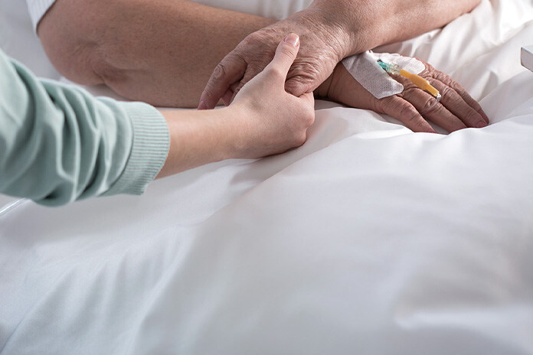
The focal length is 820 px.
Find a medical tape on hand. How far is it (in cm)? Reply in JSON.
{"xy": [377, 73], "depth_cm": 97.3}
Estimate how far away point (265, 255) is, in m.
0.734
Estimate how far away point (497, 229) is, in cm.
70.6
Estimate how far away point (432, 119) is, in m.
0.951
